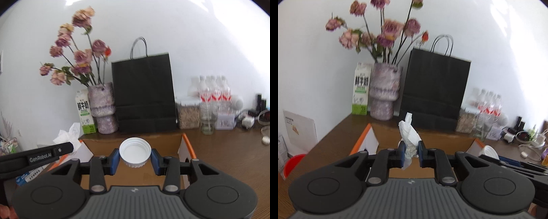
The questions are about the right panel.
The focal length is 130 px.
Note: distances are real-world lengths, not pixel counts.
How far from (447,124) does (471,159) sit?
1.580ft

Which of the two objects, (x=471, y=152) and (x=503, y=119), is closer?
(x=471, y=152)

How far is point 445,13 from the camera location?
1.588 ft

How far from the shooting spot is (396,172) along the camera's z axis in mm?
275

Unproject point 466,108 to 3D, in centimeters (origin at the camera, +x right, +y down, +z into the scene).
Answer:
(24.2, -1.7, 52.6)

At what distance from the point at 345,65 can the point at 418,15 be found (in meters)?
0.46

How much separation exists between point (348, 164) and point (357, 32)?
0.48 meters

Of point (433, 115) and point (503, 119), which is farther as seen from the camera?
point (503, 119)

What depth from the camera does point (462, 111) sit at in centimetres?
53.8

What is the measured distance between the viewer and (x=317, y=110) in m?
0.64

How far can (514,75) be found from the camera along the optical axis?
1.908 feet

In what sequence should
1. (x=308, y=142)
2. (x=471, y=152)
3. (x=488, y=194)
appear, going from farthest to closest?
(x=308, y=142), (x=471, y=152), (x=488, y=194)

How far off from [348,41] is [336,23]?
0.434ft

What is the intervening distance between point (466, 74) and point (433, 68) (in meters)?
0.14

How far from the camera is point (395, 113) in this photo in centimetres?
61.7

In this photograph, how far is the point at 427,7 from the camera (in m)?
0.47

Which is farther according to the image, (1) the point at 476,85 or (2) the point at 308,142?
(2) the point at 308,142

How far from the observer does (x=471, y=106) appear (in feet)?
1.95

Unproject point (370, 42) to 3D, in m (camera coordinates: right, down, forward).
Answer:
(-0.167, -0.285, 0.438)

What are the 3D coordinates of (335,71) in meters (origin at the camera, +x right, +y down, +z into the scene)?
(-0.418, -0.226, 0.575)

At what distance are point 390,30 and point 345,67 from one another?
36.3cm

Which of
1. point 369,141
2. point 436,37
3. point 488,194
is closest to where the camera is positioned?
point 488,194

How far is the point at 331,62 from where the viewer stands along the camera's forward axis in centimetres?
55.8
